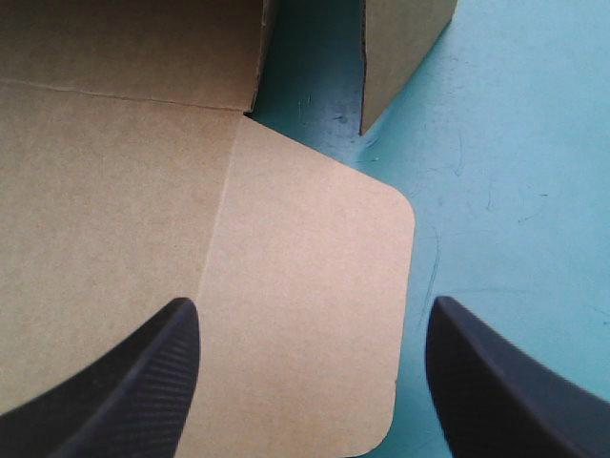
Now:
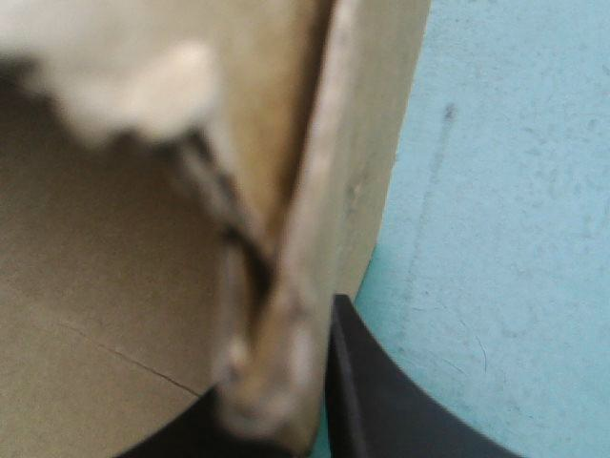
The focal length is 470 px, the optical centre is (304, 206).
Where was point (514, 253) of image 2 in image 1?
out of view
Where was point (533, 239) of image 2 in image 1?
out of view
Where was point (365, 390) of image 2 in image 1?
on the gripper
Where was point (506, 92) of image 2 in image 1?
out of view
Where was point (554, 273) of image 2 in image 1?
out of view
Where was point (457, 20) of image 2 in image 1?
out of view
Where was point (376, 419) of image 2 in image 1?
on the gripper
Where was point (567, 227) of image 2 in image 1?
out of view
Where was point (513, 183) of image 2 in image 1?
out of view
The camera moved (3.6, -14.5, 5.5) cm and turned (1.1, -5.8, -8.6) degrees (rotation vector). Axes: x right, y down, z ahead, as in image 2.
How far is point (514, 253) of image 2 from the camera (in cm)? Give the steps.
Same point in image 1: out of view, so can't triangulate
Depth ≈ 21.9 cm
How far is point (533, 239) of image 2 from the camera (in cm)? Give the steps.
Same point in image 1: out of view, so can't triangulate
Depth ≈ 22.0 cm
